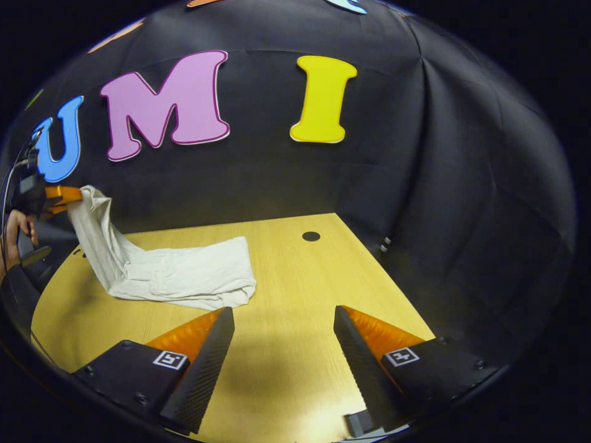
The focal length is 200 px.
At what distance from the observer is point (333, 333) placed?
0.317 m

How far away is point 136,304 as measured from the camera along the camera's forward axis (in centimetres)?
32.8

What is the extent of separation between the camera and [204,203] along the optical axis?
1.908 feet

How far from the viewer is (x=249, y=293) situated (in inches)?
15.41

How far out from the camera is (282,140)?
49.6 cm

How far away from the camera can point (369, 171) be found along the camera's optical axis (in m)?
0.630

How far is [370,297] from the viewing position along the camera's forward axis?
395 mm

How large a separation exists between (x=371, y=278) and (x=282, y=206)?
0.385 m

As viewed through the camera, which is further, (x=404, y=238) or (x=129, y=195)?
(x=404, y=238)

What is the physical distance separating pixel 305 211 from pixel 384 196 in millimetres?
304

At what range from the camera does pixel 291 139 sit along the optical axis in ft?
1.633

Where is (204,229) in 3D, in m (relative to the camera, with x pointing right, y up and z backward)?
(-0.318, -0.031, -0.646)

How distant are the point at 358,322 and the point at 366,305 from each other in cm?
31.0

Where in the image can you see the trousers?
[174, 277]

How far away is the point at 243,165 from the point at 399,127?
0.516 m

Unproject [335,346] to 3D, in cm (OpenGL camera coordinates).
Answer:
(7.8, -25.5, -28.9)

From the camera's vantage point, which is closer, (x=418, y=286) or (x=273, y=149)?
(x=273, y=149)

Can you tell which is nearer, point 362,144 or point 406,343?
point 406,343
